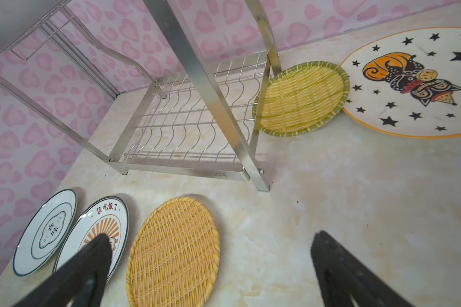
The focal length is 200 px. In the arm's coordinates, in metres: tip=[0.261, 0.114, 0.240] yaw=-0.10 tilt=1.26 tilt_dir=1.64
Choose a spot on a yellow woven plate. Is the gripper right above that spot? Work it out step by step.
Yellow woven plate: pixel (174, 254)
Where the gripper would land: (299, 299)
Gap right in the image ≈ -0.185 m
Gap up in the image ≈ 0.062 m
Image right, in the arm's axes = (cos(yaw), sin(yaw)) = (cos(-0.10), sin(-0.10)) = (0.995, -0.100)
Image up, in the arm's axes = (-sin(yaw), cos(yaw)) = (0.100, 0.995)
Move = gap right · image right + gap up · image up = -0.185 · (0.995, -0.100) + 0.062 · (0.100, 0.995) = (-0.178, 0.080) m
Target = tip + move = (0.261, 0.114) + (-0.178, 0.080) = (0.083, 0.194) m
Distance to move = √((-0.178)² + 0.080²) = 0.195 m
Lined up (within 0.02 m)? 0.195 ≥ 0.02, so no
